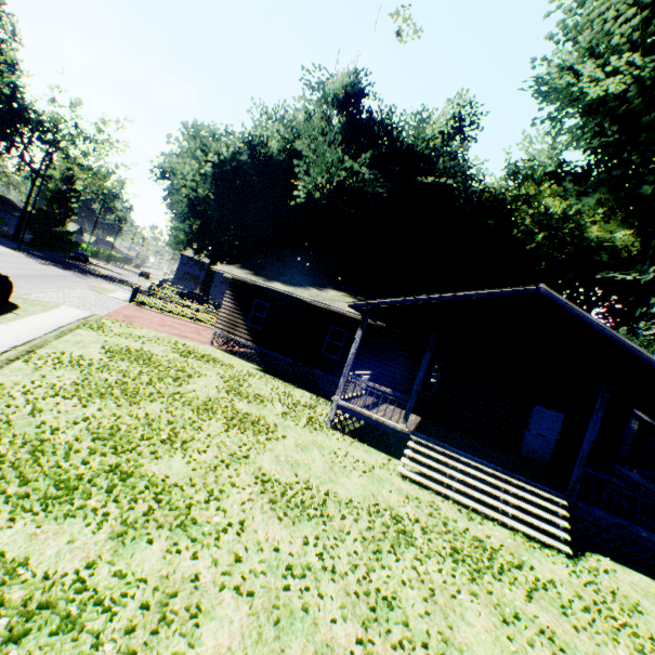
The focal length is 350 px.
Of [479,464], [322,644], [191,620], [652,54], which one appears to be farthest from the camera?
[652,54]

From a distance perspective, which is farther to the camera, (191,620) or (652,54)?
(652,54)

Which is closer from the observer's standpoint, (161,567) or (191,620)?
(191,620)

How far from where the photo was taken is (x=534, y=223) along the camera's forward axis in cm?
2434

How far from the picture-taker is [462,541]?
757 cm

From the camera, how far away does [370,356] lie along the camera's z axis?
17.5 meters

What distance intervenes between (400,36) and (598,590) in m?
13.3

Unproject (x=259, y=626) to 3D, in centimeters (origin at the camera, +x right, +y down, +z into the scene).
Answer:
(-78, 340, 401)

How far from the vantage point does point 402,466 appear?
11.2m

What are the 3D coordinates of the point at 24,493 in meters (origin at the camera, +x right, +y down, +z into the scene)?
(-4.11, 2.24, 4.73)

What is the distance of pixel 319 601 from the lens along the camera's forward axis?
184 inches

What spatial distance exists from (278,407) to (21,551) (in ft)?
30.4

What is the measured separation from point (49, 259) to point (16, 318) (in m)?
37.5

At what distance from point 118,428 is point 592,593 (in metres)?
10.5

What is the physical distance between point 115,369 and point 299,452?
6.38m

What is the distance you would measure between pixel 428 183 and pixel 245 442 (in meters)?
20.8

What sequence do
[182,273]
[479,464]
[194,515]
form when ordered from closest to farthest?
[194,515], [479,464], [182,273]

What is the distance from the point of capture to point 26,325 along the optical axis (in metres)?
11.9

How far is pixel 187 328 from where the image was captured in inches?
970

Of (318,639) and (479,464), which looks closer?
(318,639)

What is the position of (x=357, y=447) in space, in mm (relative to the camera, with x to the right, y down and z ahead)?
(1006, 3960, 11564)

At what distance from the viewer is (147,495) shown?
18.3ft

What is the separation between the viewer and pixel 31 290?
60.9 feet
